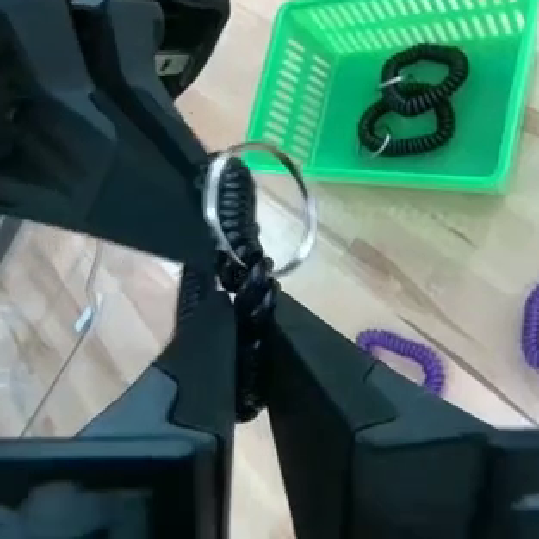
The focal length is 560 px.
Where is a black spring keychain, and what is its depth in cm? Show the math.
Location: (410, 97)
Edges: (399, 156), (426, 46)
Size in pixels = √((426 − 399)² + (156 − 46)²) = 113 px
Physical size ≈ 6.9 cm
Depth = focal length × physical size / size in pixels = 560 × 6.9 / 113 = 34.2 cm
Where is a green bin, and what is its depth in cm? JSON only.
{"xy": [465, 7], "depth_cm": 29.8}
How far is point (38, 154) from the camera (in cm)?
14.7
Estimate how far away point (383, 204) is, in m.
0.340
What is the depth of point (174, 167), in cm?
14.4
